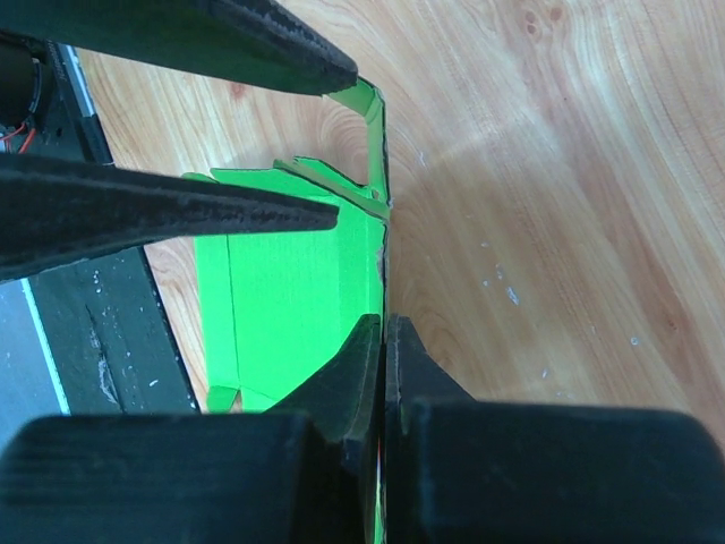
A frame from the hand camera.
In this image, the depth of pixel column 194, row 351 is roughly 0.31 m.
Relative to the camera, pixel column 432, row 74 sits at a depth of 0.23 m.
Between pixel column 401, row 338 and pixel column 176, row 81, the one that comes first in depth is pixel column 401, row 338.
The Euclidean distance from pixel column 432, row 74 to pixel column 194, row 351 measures 0.22 m.
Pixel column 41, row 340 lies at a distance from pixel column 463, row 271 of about 0.33 m.
